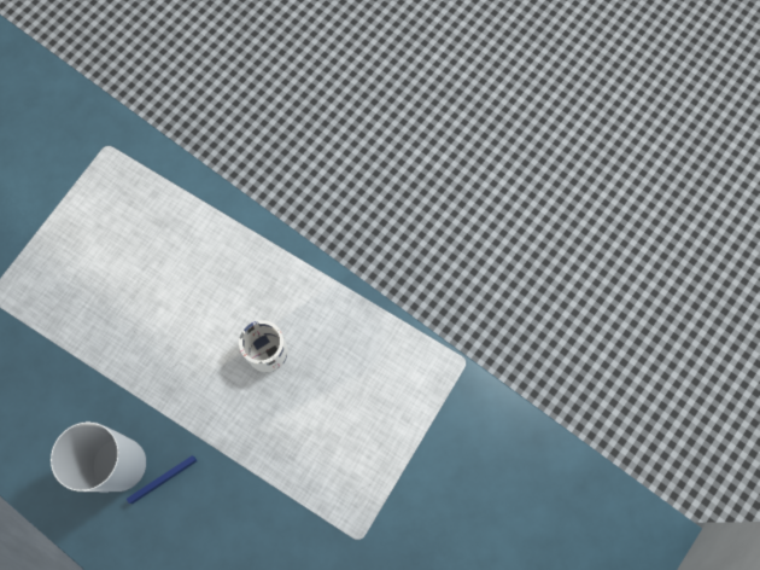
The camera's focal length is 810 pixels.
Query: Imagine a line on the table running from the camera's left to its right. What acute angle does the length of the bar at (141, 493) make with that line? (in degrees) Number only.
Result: 34
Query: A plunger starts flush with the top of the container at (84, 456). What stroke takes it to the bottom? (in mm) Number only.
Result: 144
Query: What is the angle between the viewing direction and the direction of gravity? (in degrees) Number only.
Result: 16
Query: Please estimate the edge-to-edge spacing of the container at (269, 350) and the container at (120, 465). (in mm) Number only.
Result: 191
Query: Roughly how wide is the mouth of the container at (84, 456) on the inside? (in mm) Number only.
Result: 82
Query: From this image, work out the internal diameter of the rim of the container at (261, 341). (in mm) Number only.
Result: 53
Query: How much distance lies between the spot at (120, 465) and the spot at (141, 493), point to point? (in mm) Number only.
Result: 116
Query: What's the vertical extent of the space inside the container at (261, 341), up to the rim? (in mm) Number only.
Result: 68
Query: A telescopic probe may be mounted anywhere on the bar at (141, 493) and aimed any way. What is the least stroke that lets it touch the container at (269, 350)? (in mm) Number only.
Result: 151
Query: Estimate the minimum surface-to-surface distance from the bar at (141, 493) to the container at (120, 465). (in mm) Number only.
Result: 12
